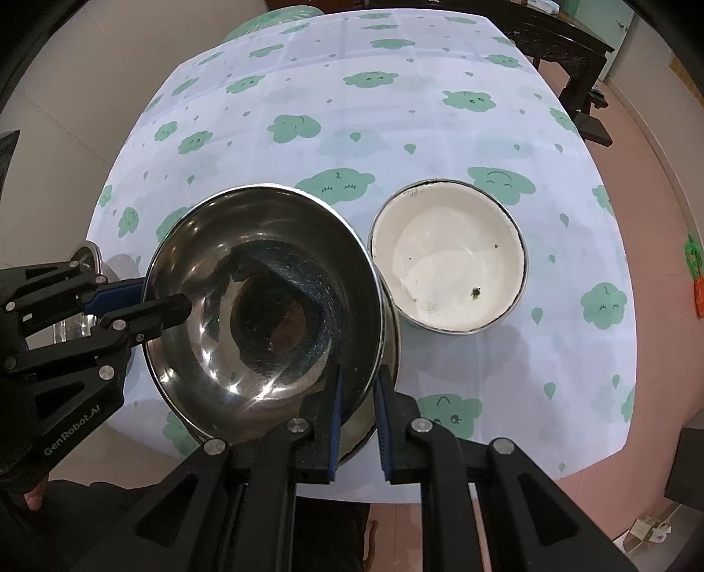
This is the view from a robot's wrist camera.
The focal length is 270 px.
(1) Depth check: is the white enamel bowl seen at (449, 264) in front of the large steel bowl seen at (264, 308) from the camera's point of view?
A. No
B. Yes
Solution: A
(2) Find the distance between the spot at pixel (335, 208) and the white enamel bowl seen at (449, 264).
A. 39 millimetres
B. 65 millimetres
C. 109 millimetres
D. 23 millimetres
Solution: C
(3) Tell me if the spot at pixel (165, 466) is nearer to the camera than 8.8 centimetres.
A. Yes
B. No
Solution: B
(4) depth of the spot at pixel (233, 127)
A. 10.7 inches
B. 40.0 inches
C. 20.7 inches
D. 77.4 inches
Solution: A
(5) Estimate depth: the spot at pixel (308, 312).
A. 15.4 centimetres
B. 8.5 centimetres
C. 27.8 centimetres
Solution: A
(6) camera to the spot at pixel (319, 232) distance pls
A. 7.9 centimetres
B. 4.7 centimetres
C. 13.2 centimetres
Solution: C
